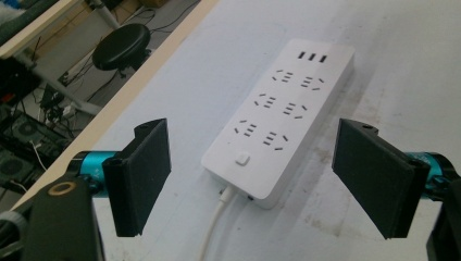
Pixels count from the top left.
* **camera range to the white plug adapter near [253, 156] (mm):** 240
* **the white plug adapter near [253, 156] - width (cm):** 9.1
